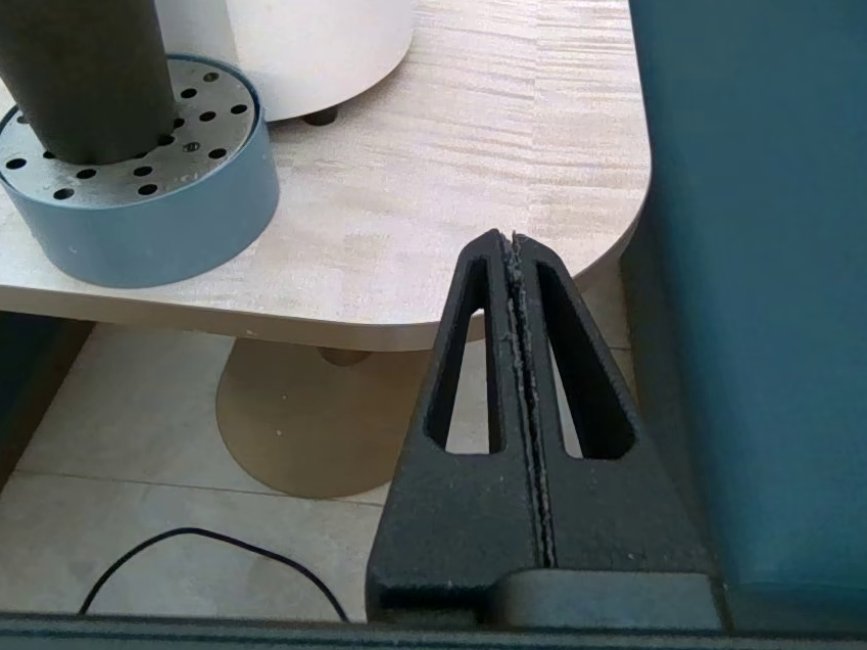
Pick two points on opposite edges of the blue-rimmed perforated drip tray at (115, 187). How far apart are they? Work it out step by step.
Physical size ≈ 11.1 cm
Opposite edges: (23, 219), (268, 137)
Size in pixels = √((268 − 23)² + (219 − 137)²) = 258 px
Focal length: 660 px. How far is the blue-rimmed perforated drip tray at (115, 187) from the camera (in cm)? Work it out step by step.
Distance from the camera = focal length × physical size / size in pixels = 660 × 11.1 / 258 = 28.4 cm
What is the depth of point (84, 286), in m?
0.301
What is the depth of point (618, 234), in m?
0.335
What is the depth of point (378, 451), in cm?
103.0
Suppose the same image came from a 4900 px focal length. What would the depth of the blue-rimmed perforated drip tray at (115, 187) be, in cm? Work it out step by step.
Distance from the camera = focal length × physical size / size in pixels = 4900 × 11.1 / 258 = 210.8 cm
